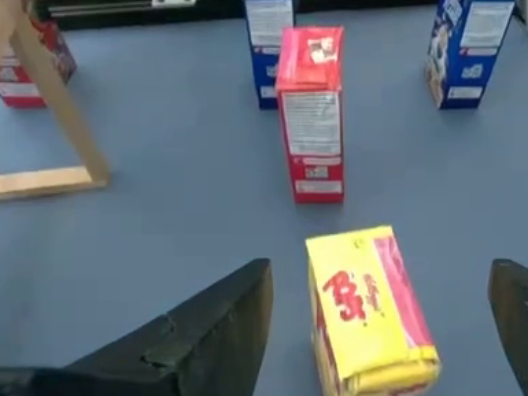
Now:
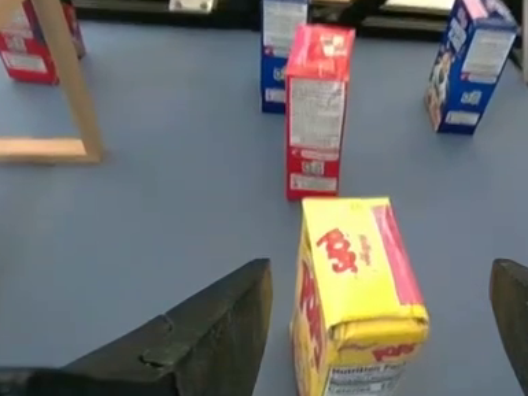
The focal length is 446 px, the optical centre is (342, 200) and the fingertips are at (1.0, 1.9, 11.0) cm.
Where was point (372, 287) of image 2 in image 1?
[380, 333]
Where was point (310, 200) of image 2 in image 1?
[314, 238]
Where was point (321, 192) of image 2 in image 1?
[327, 195]
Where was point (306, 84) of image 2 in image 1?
[298, 96]
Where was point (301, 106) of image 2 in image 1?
[296, 118]
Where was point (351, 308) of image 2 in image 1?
[362, 359]
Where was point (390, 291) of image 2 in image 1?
[398, 335]
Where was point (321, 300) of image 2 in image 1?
[332, 349]
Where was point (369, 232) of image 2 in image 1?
[374, 270]
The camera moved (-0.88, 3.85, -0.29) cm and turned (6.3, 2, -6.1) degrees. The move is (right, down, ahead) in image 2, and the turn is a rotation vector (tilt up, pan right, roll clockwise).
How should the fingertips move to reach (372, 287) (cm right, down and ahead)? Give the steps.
Same point in image 1: (380, 333)
Lens distortion: small
Corrected for the turn = (380, 333) rotated by (-6.3, -2, 6.1) degrees = (348, 391)
Shift in y = 391 - 287 = 104 px
Pixels from centre = 391 - 200 = 191 px
Depth = (focal length * move down - pixels from centre * move ahead) / shift = (446 * 3.85 - 191 * (-0.29)) / 104 = (1717.1 - (-55.39)) / 104 = 1772.49 / 104 = 17.0 cm
Right of the camera = (x - centre x) * depth / focal length = (372 - 342) * 17.0 / 446 = 1.1 cm
Down from the camera = (y - centre y) * depth / focal length = (287 - 200) * 17.0 / 446 = 3.3 cm
From the fingertips = (right, down, depth) - fingertips = (1.1, 3.3, 17.0) - (1.0, 1.9, 11.0) = (0.1, 1.4, 6.0) cm
Is that point where the fingertips would close? no
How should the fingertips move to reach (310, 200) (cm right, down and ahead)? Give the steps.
Same point in image 1: (314, 238)
Lens distortion: small
Corrected for the turn = (314, 238) rotated by (-6.3, -2, 6.1) degrees = (291, 284)
Shift in y = 284 - 200 = 84 px
Pixels from centre = 284 - 200 = 84 px
Depth = (focal length * move down - pixels from centre * move ahead) / shift = (446 * 3.85 - 84 * (-0.29)) / 84 = (1717.1 - (-24.36)) / 84 = 1741.46 / 84 = 20.7 cm
Right of the camera = (x - centre x) * depth / focal length = (310 - 342) * 20.7 / 446 = -1.5 cm
Down from the camera = (y - centre y) * depth / focal length = (200 - 200) * 20.7 / 446 = 0.0 cm
From the fingertips = (right, down, depth) - fingertips = (-1.5, 0.0, 20.7) - (1.0, 1.9, 11.0) = (-2.5, -1.9, 9.7) cm
Is that point where the fingertips would close? no
